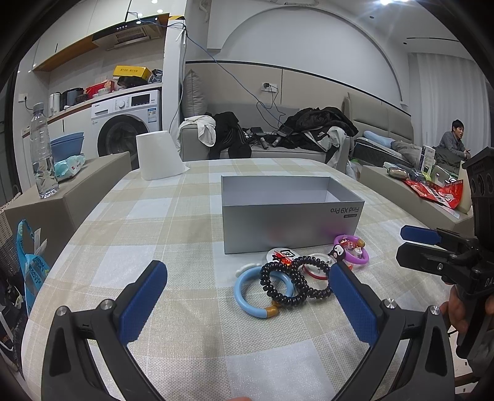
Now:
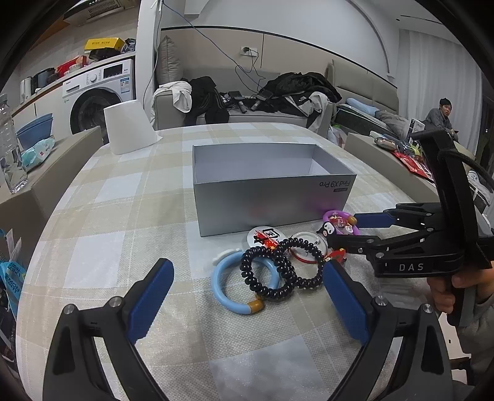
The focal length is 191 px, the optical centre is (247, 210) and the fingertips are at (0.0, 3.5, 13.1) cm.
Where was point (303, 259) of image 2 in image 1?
[316, 275]
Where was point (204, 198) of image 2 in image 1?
[232, 220]
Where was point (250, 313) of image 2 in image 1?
[266, 317]
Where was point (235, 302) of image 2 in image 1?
[253, 307]
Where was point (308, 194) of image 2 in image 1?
[321, 220]
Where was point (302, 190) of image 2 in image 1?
[316, 216]
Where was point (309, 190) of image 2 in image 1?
[322, 216]
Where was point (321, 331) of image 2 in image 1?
[330, 337]
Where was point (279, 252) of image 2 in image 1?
[293, 266]
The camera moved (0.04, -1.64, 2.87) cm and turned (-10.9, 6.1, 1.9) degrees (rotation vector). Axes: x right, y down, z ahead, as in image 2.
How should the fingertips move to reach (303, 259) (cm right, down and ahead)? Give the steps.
Match in image 1: (316, 275)
Lens distortion: too large to triangulate
Estimated depth ≈ 17.4 cm
Right of the camera ≈ 5.5 cm
Down from the camera ≈ 4.7 cm
From the fingertips = (right, down, depth) - fingertips = (5.5, 4.7, 17.4) - (0.0, 3.5, 13.1) = (5.5, 1.2, 4.3) cm
Between the fingers? no
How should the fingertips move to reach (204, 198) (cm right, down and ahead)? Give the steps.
Match in image 1: (232, 220)
Lens distortion: small
With the camera's turn undone = (232, 220) rotated by (10.9, -6.1, -1.9) degrees = (211, 184)
Parallax in y = 184 - 198 = -14 px
Pixels from centre = 184 - 210 = -26 px
Depth = (focal length * move down - pixels from centre * move ahead) / parallax = (191 * (-1.64) - (-26) * 2.87) / (-14) = (-313.24 - (-74.62)) / (-14) = -238.62 / (-14) = 17.0 cm
Right of the camera = (x - centre x) * depth / focal length = (204 - 247) * 17.0 / 191 = -3.8 cm
Down from the camera = (y - centre y) * depth / focal length = (198 - 210) * 17.0 / 191 = -1.1 cm
From the fingertips = (right, down, depth) - fingertips = (-3.8, -1.1, 17.0) - (0.0, 3.5, 13.1) = (-3.8, -4.6, 3.9) cm
Between the fingers? no
